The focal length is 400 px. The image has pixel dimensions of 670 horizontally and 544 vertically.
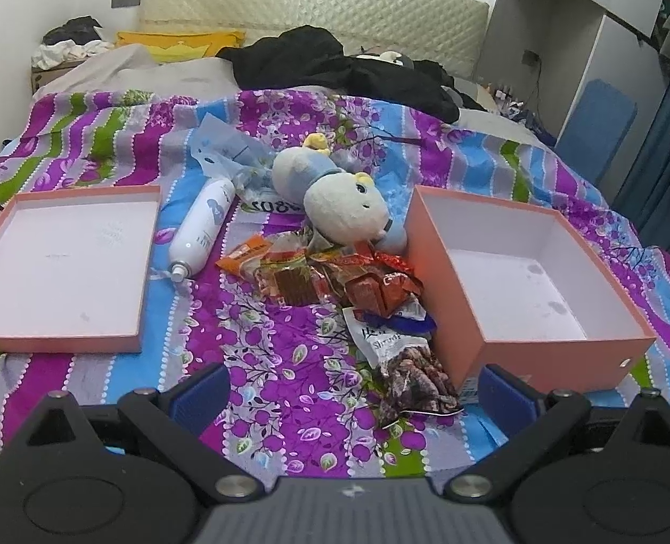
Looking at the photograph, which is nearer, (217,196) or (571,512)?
(571,512)

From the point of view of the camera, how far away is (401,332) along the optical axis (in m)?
0.491

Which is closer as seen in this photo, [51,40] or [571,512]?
[571,512]

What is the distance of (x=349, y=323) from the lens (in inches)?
19.64

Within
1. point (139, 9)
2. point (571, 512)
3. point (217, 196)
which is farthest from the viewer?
point (139, 9)

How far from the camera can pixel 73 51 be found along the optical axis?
1.351 meters

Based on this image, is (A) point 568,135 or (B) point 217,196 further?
(A) point 568,135

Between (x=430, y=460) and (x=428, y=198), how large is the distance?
1.401 feet

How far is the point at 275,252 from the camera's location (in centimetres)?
53.8

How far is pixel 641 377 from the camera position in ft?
1.693

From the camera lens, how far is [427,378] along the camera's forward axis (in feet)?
1.408

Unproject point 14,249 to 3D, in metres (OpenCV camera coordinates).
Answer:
(-0.539, -0.038, 0.506)

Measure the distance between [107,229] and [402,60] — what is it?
1.473 metres

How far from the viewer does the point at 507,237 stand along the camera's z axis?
2.349ft

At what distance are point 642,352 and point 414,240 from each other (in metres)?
0.398

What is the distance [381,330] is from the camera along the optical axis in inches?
19.12

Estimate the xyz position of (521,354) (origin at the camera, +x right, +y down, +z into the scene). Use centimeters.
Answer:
(20.3, 9.0, 39.7)

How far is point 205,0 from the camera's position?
1.585 m

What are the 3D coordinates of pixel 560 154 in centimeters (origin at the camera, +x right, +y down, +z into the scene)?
(121.8, -65.0, 185.6)

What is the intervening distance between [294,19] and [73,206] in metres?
1.633

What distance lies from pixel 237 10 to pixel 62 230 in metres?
1.647

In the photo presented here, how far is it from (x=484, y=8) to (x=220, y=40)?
142.5cm

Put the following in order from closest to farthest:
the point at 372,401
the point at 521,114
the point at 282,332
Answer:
the point at 372,401 < the point at 282,332 < the point at 521,114
